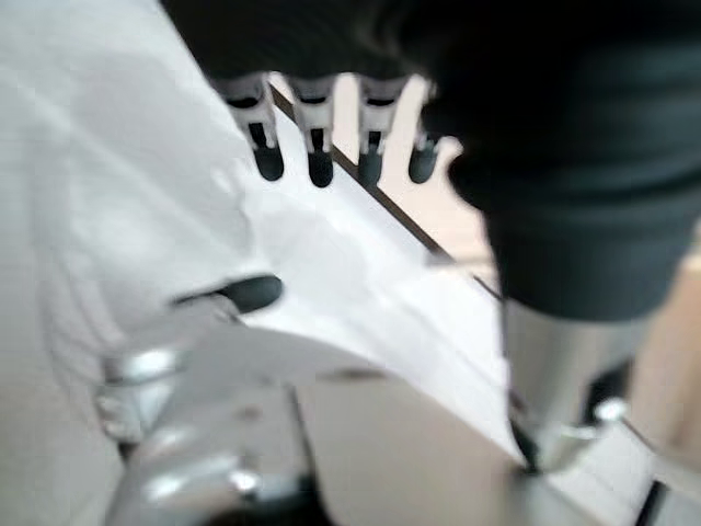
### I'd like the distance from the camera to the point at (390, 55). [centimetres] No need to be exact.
7

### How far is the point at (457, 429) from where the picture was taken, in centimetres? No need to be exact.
12

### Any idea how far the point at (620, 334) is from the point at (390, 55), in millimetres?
76

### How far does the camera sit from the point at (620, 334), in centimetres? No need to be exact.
7

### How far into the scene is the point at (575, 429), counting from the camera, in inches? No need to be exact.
4

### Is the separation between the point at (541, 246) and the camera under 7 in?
yes

